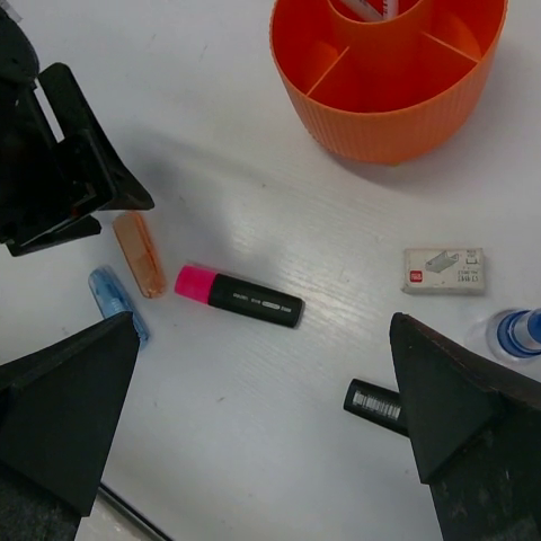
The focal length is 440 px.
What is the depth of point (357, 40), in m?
0.266
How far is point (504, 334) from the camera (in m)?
0.215
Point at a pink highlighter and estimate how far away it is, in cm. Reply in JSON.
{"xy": [241, 299], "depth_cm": 34.7}
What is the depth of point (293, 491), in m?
0.319
